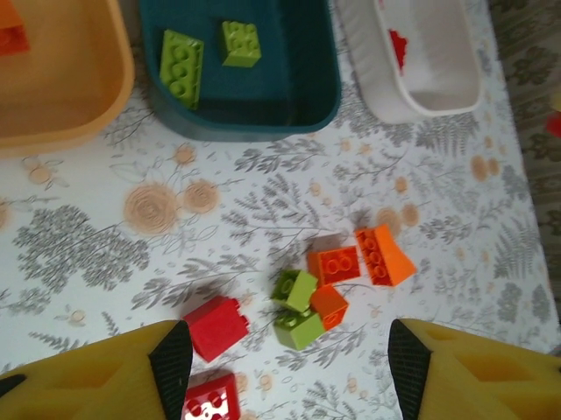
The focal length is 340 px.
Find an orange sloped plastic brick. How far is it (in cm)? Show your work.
Location: (390, 267)
Edges: (376, 227), (397, 284)
Size in pixels = √((397 - 376)² + (284 - 227)²) = 61 px
Real size ≈ 6.2 cm
Distance from the camera = focal length · real size / size in pixels = 340 · 6.2 / 61 = 34.6 cm
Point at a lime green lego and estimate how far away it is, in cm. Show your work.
Location: (240, 48)
Edges: (221, 44), (259, 44)
Size in pixels = 259 - 221 = 38 px
Real size ≈ 3.4 cm
Distance from the camera = focal length · real size / size in pixels = 340 · 3.4 / 38 = 30.4 cm
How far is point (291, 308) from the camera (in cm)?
29.4
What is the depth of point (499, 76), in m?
0.575
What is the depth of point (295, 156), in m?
0.347
